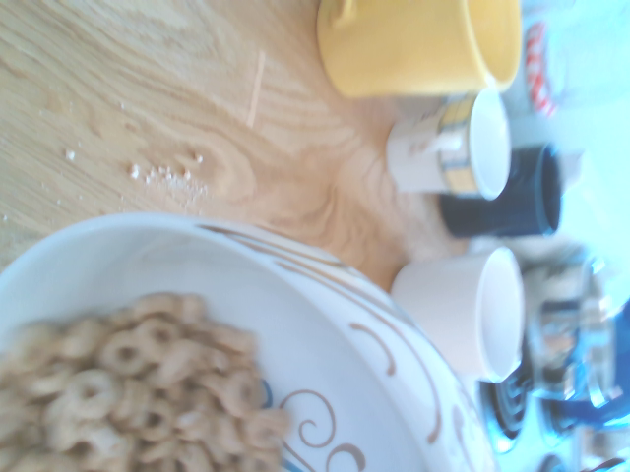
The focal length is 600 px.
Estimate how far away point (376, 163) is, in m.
0.47
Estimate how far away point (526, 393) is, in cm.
73.0
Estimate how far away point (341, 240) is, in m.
0.43
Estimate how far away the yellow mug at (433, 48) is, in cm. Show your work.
Physical size ≈ 13.9 cm
Edges: (320, 48), (521, 48)
Apparent size = 521 - 320 = 201 px
Distance = focal length × physical size / apparent size = 600 × 13.9 / 201 = 41.5 cm
